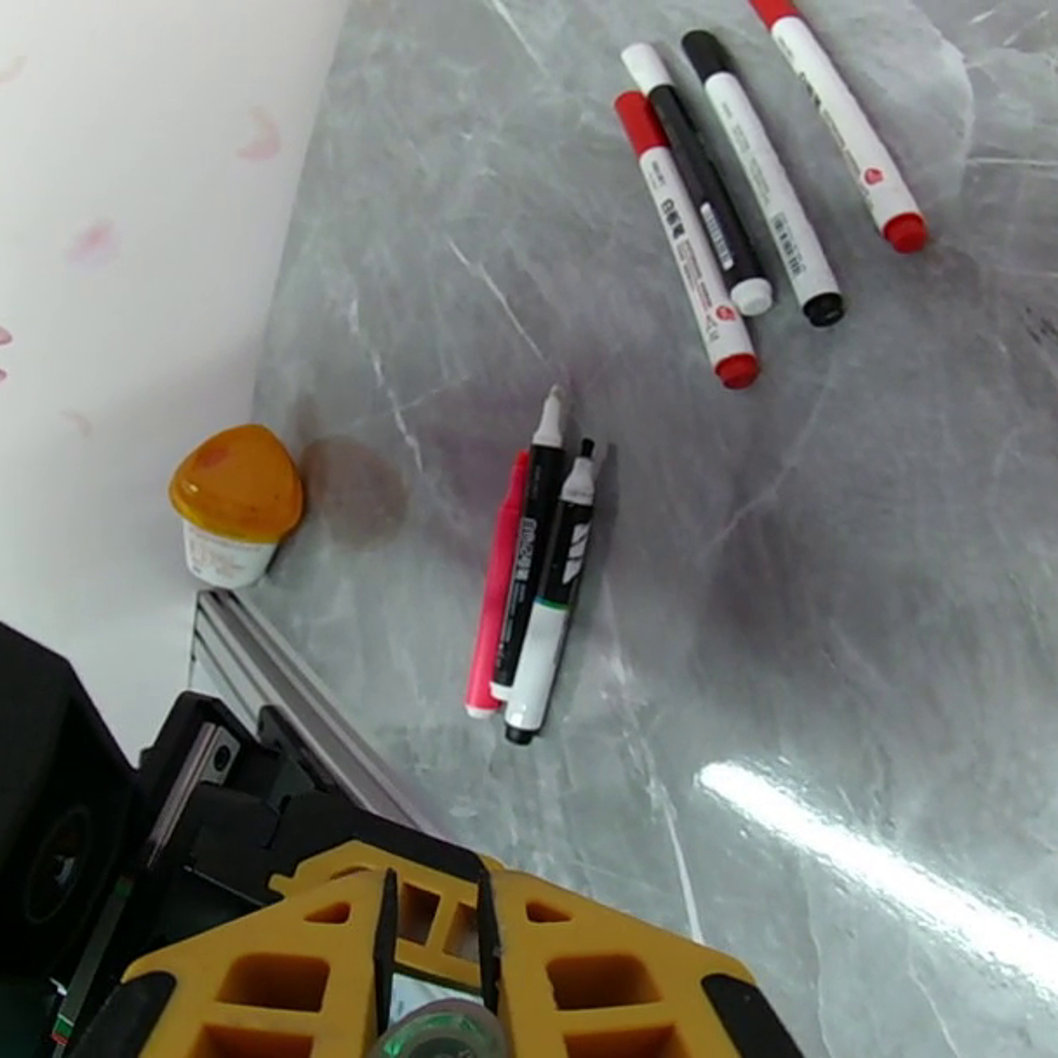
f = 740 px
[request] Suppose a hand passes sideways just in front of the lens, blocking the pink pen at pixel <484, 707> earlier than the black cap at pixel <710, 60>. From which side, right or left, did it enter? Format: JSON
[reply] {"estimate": "left"}
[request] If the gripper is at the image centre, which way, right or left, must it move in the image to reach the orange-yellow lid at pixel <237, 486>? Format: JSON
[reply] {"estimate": "left"}
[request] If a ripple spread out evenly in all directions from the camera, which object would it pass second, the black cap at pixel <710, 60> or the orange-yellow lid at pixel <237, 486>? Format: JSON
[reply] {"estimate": "the orange-yellow lid"}
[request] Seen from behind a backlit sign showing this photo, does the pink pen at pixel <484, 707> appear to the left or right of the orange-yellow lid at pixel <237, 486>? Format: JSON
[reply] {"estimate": "left"}
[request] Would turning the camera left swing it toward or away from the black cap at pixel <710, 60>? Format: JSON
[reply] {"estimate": "away from"}
